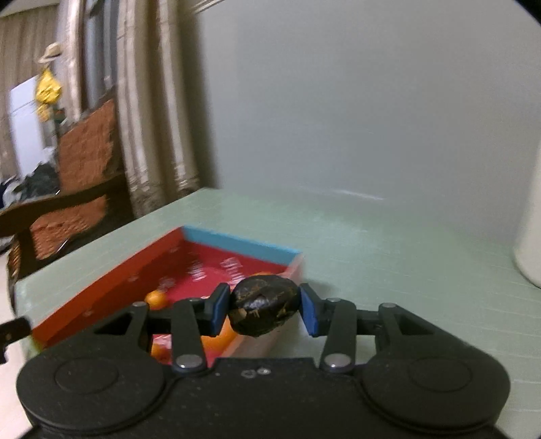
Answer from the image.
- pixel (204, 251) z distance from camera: 316 millimetres
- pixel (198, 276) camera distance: 312 millimetres
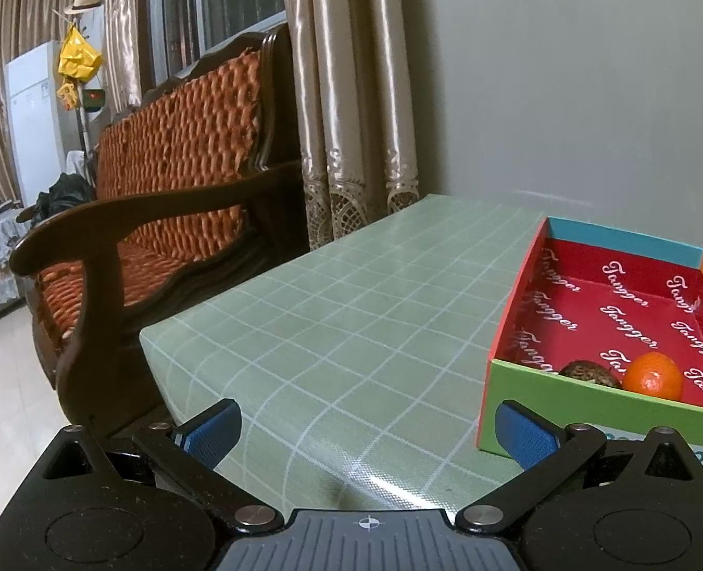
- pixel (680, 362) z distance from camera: 202 millimetres
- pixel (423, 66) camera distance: 648 millimetres
